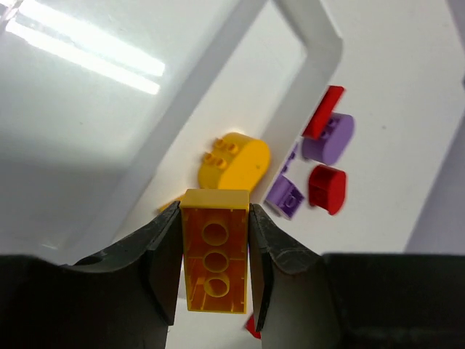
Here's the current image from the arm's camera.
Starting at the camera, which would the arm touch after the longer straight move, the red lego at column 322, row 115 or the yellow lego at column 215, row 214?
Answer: The red lego.
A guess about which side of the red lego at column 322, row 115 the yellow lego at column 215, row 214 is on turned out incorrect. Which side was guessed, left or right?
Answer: Right.
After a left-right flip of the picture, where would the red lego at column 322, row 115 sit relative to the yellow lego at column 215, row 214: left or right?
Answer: Left.
